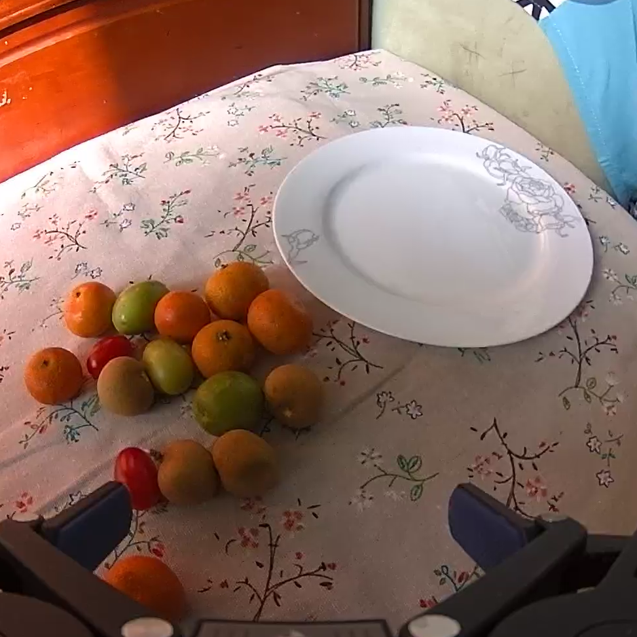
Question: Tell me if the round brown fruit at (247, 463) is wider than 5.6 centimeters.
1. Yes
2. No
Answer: 2. No

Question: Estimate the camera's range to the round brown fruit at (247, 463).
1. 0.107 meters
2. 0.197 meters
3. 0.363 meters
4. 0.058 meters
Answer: 2. 0.197 meters

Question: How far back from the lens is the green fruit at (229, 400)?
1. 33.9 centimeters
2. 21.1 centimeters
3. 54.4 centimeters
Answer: 2. 21.1 centimeters

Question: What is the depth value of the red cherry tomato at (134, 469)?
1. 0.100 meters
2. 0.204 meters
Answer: 2. 0.204 meters

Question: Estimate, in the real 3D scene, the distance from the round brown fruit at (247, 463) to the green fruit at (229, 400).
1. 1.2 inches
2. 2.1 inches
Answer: 1. 1.2 inches

